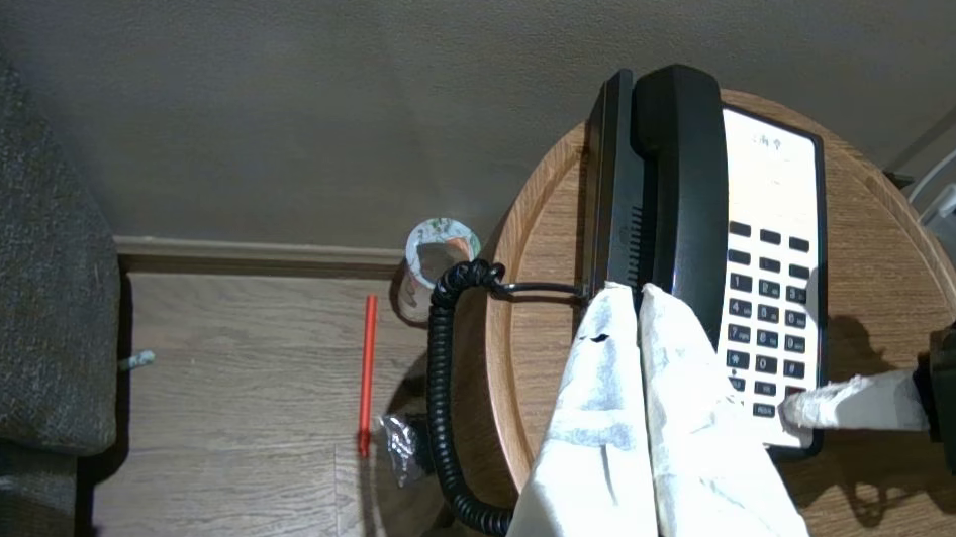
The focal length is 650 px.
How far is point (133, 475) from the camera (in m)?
0.798
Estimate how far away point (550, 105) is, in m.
0.616
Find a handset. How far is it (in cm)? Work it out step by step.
Pixel: (677, 137)
Edges: (644, 208), (728, 203)
Size in pixels = √((728 − 644)² + (208 − 203)²) = 84 px
True size ≈ 4.4 cm
Depth = focal length × true size ÷ size in pixels = 650 × 4.4 ÷ 84 = 34.0 cm
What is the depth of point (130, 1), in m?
0.443
